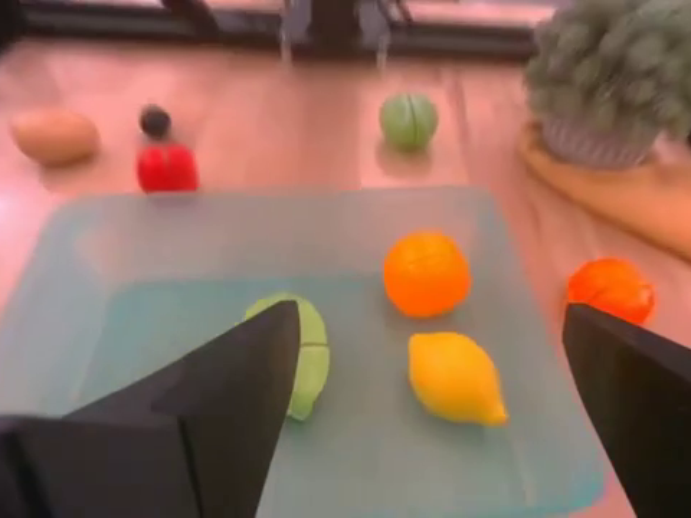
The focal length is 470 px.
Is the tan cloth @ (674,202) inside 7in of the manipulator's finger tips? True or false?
false
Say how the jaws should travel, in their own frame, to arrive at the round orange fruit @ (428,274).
right 0.6in, down 2.0in, forward 6.2in
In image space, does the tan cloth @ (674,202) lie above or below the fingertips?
above
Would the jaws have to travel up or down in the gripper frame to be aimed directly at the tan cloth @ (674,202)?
down
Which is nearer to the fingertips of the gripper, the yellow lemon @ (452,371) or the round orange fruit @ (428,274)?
yellow lemon
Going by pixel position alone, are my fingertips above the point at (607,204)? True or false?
false
